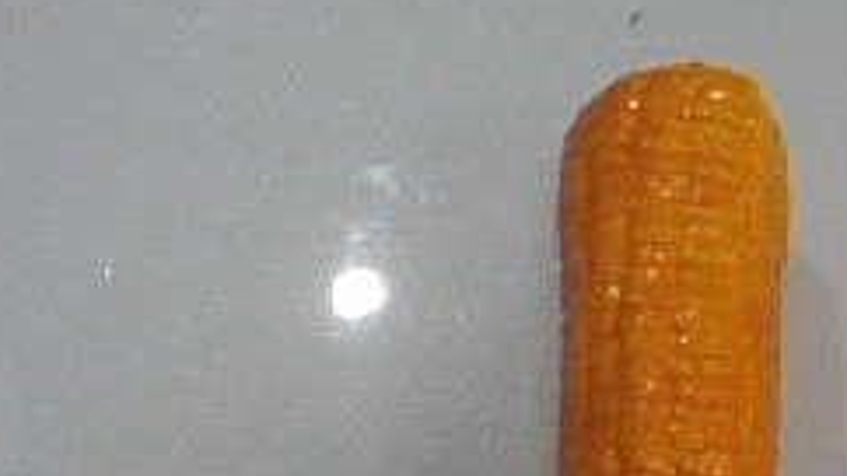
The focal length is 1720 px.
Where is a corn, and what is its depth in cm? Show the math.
Pixel: (677, 183)
Endpoints: (562, 423), (776, 426)
Span in pixels = √((776 − 562)² + (426 − 423)²) = 214 px
True span ≈ 3.7 cm
Depth = focal length × true span / span in pixels = 1720 × 3.7 / 214 = 29.7 cm
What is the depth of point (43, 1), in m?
0.400
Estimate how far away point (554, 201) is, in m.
0.365
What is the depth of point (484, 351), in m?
0.349
